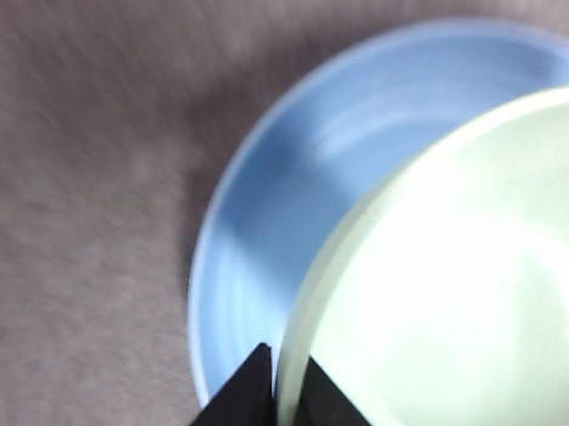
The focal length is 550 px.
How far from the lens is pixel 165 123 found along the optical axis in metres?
0.204

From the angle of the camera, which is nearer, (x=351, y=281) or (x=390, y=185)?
(x=390, y=185)

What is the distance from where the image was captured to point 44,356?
0.199m

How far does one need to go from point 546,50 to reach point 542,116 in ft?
0.321

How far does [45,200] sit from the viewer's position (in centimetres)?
19.8

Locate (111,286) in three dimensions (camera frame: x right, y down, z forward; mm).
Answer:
(-63, 27, 202)

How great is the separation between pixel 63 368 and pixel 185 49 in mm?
125

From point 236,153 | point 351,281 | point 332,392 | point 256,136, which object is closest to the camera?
point 332,392

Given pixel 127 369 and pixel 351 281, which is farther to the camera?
pixel 127 369

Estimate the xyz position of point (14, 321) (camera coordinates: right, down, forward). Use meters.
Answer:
(-0.096, 0.039, 0.197)

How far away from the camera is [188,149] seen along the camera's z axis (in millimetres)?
206

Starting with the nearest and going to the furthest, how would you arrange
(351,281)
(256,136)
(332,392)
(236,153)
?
1. (332,392)
2. (351,281)
3. (256,136)
4. (236,153)

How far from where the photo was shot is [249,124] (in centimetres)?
21.0

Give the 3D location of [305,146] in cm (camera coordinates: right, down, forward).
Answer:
(0.8, -2.4, 20.2)

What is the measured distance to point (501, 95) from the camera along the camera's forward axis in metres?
0.217

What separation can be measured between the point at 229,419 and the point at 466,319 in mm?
98

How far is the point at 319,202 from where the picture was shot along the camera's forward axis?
210 millimetres

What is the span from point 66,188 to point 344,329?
0.377 ft

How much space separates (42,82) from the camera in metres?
0.196

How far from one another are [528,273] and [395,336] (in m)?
0.044

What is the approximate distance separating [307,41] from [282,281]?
0.092 meters

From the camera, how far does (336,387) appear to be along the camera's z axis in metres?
0.098

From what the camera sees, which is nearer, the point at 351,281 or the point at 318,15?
the point at 351,281
